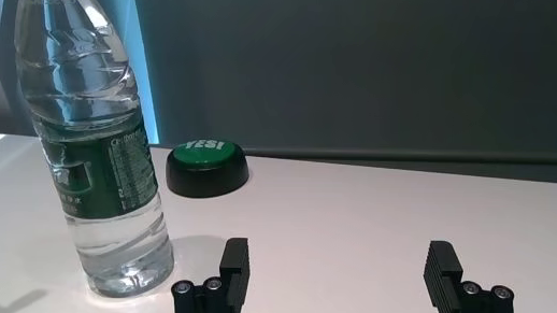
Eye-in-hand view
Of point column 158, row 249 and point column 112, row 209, point column 112, row 209 is higher.
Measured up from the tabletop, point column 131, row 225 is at 5.7 cm.
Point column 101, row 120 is 12.9 cm above the tabletop.
